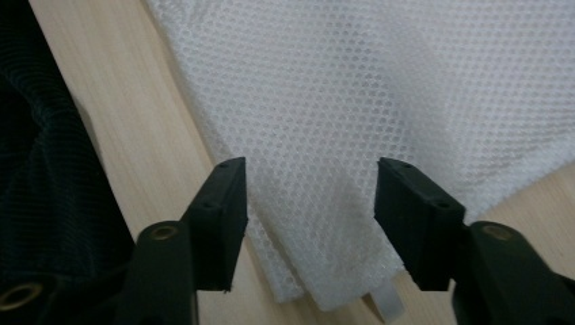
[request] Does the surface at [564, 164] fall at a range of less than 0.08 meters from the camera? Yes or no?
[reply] No.
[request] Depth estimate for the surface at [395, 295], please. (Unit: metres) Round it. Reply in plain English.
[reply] Depth: 0.13 meters.
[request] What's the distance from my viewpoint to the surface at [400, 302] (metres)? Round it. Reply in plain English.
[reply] About 0.13 meters.
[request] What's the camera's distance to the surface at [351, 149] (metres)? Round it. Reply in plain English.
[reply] Approximately 0.13 meters.
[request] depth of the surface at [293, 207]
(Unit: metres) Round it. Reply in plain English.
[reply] I'd estimate 0.13 meters.
